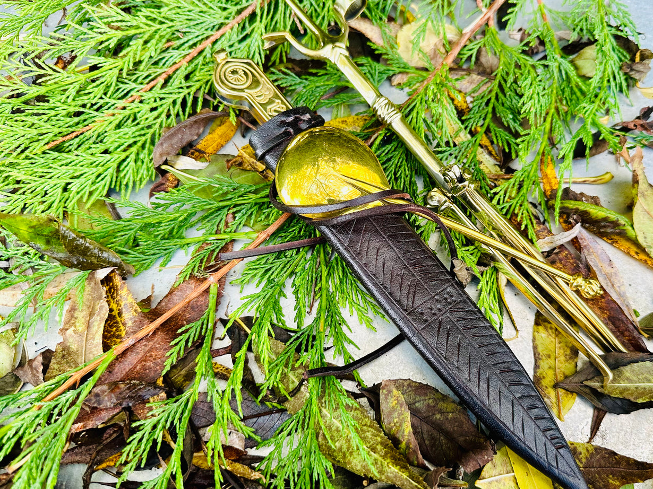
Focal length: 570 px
Query: Estimate how far from the lens the curled dry leaf at 630,359 is.
A) 21 centimeters B) 14 centimeters
Result: A) 21 centimeters
Query: I'd like the distance from the camera to the dried brown leaf at 80,329.
A) 13 centimeters B) 21 centimeters C) 34 centimeters
Result: B) 21 centimeters
Query: how far between the thin brown twig at 165,314 and the curled dry leaf at 630,359
A) 36 centimeters B) 17 centimeters C) 25 centimeters
Result: B) 17 centimeters
Query: Give me the depth of the thin brown twig at 165,314.
A) 21 centimeters B) 101 centimeters C) 46 centimeters
Result: A) 21 centimeters
